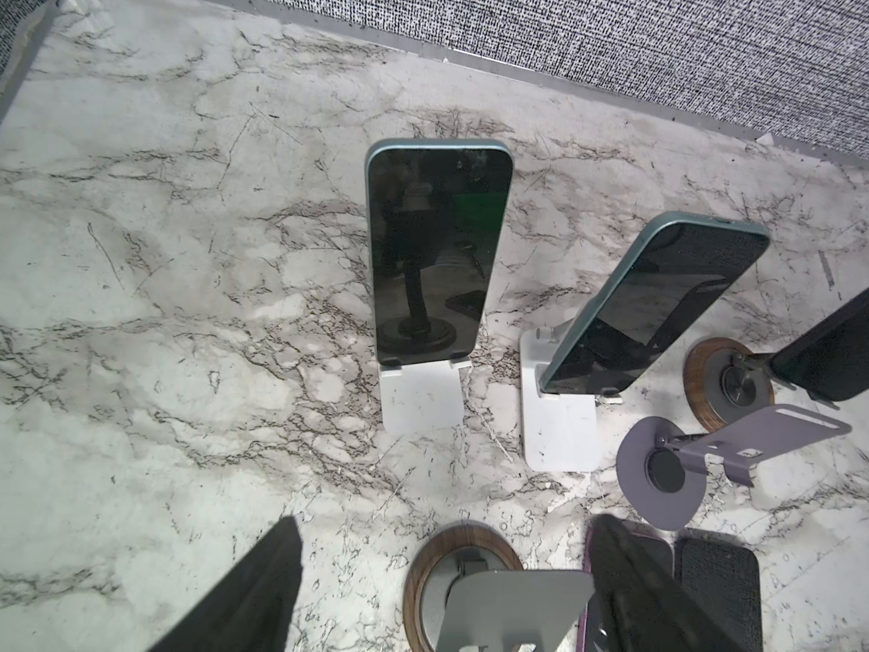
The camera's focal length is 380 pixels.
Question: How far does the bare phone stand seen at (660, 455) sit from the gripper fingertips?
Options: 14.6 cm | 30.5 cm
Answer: 30.5 cm

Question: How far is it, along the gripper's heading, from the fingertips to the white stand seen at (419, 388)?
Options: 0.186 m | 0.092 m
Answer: 0.186 m

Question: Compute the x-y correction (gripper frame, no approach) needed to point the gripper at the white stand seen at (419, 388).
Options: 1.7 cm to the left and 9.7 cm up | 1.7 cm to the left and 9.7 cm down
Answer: 1.7 cm to the left and 9.7 cm down

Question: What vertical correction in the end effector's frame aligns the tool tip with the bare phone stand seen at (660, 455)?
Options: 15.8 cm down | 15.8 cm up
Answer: 15.8 cm down

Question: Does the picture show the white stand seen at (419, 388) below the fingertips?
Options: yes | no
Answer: no

